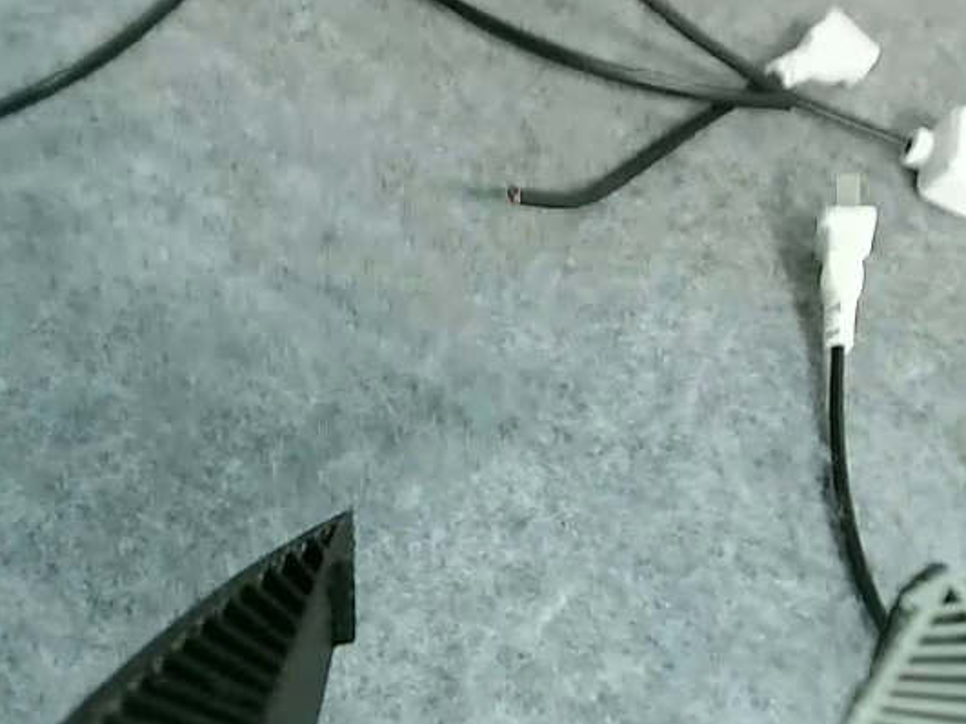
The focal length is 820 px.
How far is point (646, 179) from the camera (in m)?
0.248
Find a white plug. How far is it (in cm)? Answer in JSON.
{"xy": [834, 55], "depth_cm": 26.6}
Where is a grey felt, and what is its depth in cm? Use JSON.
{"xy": [211, 302], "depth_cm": 20.9}
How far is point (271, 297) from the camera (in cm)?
21.2
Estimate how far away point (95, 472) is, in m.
0.188
